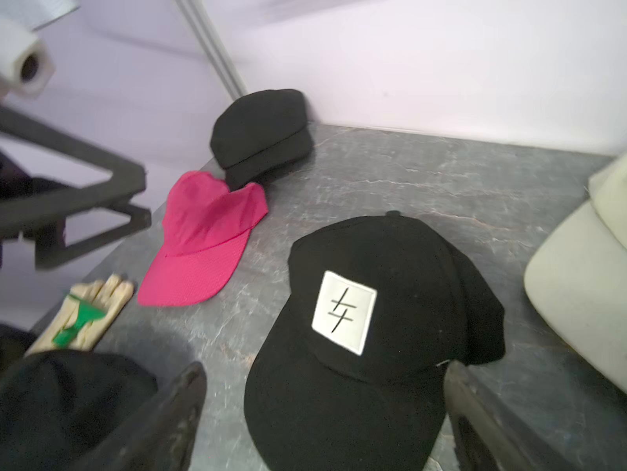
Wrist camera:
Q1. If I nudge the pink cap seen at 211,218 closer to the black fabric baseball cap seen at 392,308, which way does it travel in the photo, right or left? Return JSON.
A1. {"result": "right"}

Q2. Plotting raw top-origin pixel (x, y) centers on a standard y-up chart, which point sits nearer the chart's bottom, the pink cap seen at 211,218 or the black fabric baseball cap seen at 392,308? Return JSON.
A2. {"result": "the pink cap"}

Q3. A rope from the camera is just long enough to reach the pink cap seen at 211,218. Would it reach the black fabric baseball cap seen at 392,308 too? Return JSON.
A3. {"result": "yes"}

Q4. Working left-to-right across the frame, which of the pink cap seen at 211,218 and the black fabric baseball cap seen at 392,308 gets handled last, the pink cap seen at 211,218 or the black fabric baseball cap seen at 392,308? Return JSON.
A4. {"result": "the black fabric baseball cap"}

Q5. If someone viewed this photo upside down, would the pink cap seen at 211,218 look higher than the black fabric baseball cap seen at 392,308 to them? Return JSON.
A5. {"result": "no"}

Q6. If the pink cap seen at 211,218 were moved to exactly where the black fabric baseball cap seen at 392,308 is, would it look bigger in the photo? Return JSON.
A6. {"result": "yes"}

